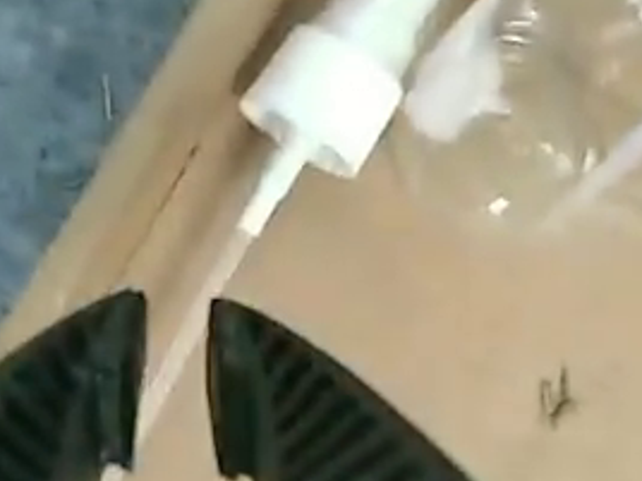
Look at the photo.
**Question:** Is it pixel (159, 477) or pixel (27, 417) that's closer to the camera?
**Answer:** Pixel (27, 417)

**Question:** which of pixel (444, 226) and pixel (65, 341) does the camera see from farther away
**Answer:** Pixel (444, 226)

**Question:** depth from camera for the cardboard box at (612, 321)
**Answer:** About 0.194 m

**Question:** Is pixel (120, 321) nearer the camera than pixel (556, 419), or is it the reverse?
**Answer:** Pixel (120, 321)

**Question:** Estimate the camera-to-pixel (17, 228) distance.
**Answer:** About 0.187 m

